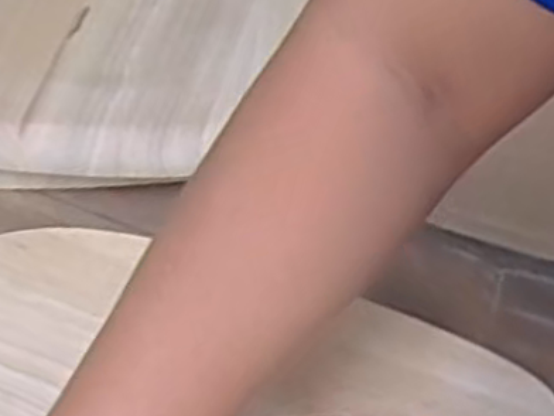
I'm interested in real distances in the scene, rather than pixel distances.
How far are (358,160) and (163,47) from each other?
16.04 inches

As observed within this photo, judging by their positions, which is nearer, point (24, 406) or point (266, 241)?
point (266, 241)

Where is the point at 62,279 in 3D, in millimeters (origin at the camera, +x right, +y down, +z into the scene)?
(-134, 45, 582)

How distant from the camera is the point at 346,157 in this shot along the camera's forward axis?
32.8cm

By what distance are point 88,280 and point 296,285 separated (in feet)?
0.886

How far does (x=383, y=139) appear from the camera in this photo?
328 mm

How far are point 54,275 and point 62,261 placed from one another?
0.46 inches

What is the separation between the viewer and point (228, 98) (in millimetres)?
646

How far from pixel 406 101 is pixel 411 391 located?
0.839 ft

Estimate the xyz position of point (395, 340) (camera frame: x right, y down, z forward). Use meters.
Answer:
(0.068, 0.077, 0.551)

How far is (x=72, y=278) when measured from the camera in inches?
22.94

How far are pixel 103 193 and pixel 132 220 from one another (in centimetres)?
3.8

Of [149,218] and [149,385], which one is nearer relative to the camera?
[149,385]

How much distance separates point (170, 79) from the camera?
678 mm

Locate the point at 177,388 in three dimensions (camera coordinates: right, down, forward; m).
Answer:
(-0.037, 0.066, 0.343)

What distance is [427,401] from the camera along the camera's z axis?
1.747ft

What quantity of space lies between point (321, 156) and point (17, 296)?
0.314 m

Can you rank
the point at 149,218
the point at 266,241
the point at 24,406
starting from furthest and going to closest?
the point at 149,218, the point at 24,406, the point at 266,241

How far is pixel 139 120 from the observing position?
0.645m

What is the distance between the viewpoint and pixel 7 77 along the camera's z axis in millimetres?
672

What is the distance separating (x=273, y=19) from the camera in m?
0.713

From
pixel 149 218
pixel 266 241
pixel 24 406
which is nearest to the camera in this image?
pixel 266 241
